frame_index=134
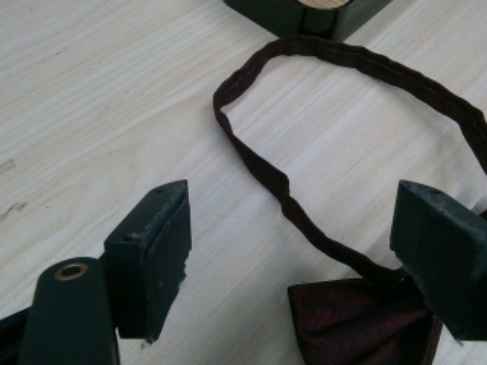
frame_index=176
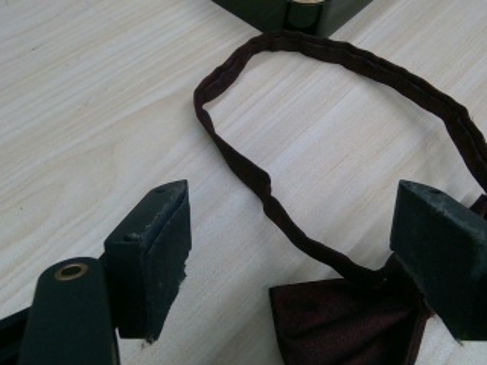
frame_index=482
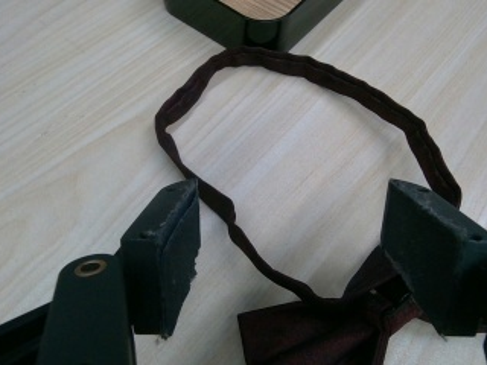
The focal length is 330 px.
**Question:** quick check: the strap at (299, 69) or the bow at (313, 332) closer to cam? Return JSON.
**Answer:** {"result": "bow"}

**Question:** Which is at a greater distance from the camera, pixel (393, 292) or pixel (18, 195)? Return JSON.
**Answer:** {"result": "pixel (18, 195)"}

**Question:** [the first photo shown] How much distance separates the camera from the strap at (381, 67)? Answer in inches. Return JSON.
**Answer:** {"result_in": 7.4}

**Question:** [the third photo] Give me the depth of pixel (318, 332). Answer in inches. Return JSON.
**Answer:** {"result_in": 5.1}

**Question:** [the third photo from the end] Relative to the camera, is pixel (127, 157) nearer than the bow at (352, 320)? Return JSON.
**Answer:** {"result": false}

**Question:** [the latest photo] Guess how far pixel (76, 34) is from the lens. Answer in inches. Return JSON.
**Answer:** {"result_in": 8.4}

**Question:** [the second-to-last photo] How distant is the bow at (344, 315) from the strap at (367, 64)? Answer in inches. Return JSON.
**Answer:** {"result_in": 5.4}

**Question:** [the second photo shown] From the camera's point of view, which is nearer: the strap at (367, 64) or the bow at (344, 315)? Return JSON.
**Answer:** {"result": "bow"}

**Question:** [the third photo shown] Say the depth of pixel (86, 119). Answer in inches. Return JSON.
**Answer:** {"result_in": 7.3}

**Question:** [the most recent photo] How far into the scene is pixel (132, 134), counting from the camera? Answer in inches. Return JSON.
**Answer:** {"result_in": 7.1}

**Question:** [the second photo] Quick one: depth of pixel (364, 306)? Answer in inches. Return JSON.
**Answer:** {"result_in": 5.0}

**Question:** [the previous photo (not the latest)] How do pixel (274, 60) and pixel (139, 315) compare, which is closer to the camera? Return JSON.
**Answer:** {"result": "pixel (139, 315)"}

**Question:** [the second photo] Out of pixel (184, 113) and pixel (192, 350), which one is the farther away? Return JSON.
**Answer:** {"result": "pixel (184, 113)"}

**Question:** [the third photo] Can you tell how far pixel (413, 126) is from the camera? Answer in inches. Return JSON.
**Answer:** {"result_in": 6.7}

